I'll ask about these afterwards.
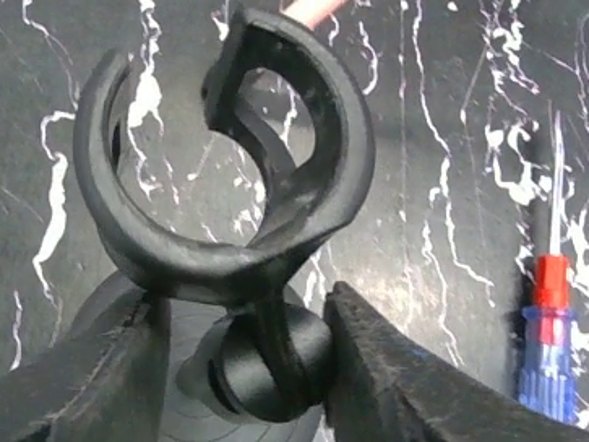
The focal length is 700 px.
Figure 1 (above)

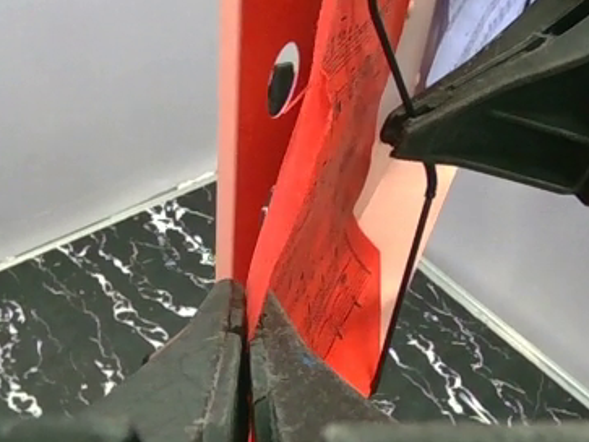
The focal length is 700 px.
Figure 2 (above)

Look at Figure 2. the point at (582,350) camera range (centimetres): 93.6
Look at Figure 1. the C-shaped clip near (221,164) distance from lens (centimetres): 32.5
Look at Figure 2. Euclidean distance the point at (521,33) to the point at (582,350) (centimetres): 77.4
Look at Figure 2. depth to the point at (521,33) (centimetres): 25.9
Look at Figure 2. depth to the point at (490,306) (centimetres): 100.1
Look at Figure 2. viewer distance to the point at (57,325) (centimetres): 79.0
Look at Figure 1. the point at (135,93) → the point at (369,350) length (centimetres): 24.6
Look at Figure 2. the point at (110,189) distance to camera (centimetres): 92.8
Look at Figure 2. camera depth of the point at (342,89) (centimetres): 20.2
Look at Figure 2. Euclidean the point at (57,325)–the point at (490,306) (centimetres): 58.4
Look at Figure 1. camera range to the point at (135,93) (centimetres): 32.4
